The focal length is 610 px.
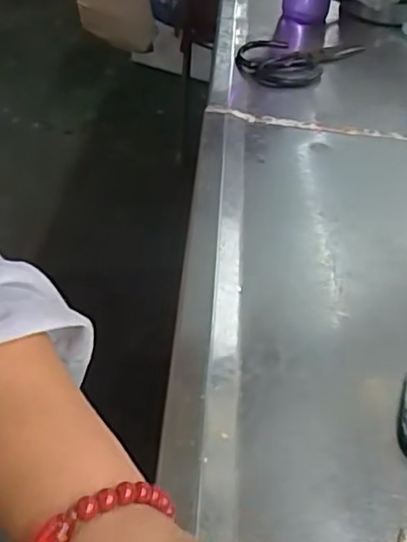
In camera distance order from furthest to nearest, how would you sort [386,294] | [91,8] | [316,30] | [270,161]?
1. [91,8]
2. [316,30]
3. [386,294]
4. [270,161]

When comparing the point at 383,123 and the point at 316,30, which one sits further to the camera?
the point at 316,30

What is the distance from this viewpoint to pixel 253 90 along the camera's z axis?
0.711 metres

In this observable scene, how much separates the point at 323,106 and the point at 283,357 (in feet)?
1.282

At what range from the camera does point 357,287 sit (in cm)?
76.1

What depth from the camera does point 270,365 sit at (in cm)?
40.3

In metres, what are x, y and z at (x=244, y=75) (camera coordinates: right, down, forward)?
(0.051, -0.242, 0.733)

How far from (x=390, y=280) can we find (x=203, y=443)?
1.547 ft

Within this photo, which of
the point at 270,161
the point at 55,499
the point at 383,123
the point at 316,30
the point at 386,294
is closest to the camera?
the point at 55,499

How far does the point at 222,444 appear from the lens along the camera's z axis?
35.5cm

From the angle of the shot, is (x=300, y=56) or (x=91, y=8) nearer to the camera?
(x=300, y=56)

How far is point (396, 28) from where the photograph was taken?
2.911ft

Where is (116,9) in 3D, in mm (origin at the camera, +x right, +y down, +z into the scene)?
(-205, -620, 1414)

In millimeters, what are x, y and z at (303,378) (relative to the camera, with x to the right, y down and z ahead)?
(65, 68, 397)

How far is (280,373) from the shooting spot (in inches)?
15.74

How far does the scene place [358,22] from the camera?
91.0cm

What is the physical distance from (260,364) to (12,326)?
177 millimetres

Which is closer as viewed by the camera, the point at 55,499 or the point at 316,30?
the point at 55,499

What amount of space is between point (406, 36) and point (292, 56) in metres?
0.231

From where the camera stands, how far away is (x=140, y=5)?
1402 mm

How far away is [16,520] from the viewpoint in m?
0.238

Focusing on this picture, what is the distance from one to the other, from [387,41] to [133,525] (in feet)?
2.767

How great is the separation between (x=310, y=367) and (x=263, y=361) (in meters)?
0.031
